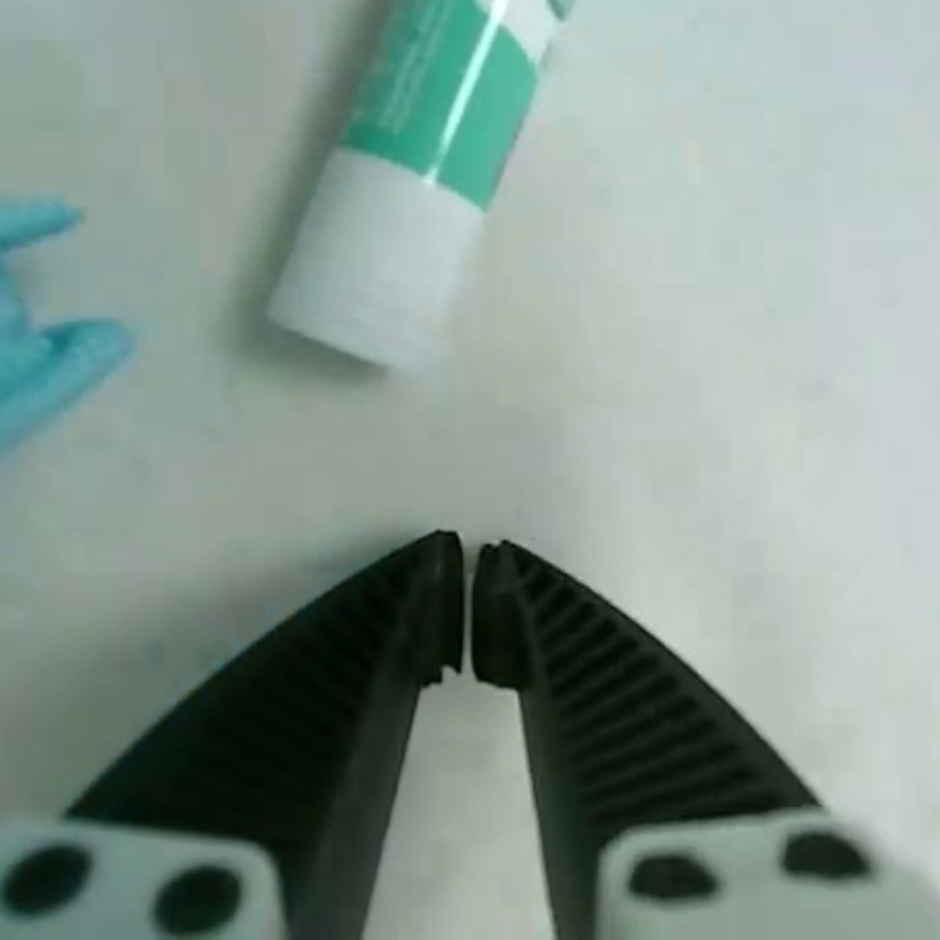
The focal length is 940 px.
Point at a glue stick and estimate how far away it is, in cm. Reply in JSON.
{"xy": [438, 128], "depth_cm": 13.3}
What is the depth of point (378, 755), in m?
0.10
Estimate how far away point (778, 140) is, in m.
0.14
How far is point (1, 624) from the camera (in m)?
0.14
